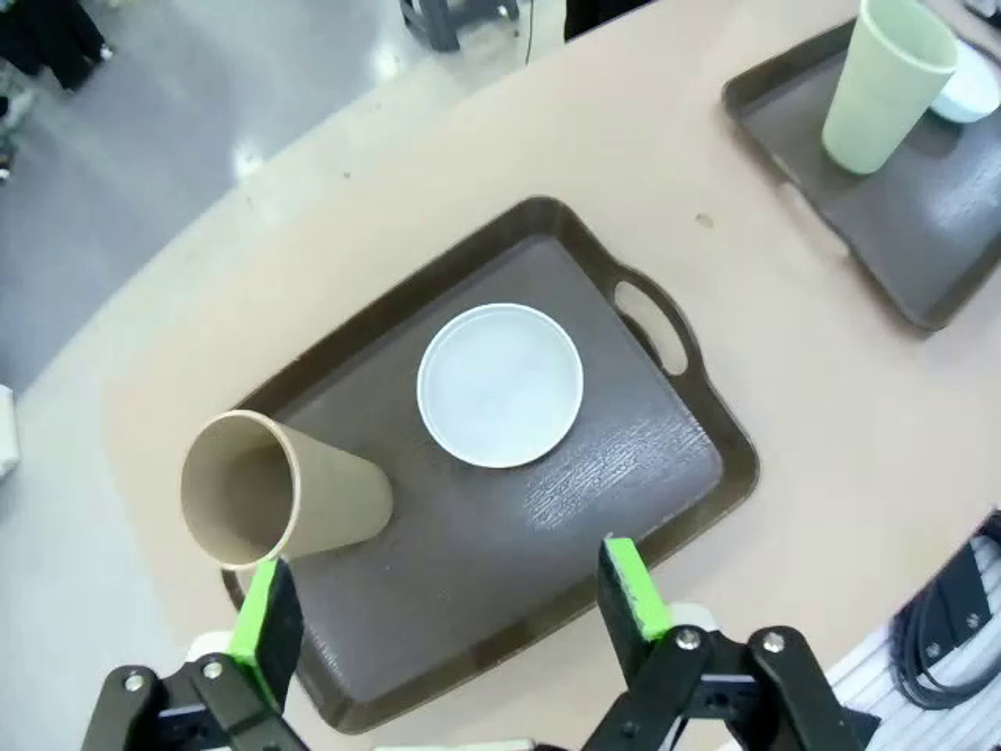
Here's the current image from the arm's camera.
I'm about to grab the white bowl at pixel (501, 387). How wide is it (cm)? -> 11.3 cm
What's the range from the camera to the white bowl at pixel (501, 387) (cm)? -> 42.1 cm
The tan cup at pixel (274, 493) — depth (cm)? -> 37.9 cm
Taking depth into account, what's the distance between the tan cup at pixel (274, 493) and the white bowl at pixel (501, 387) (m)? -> 0.183 m
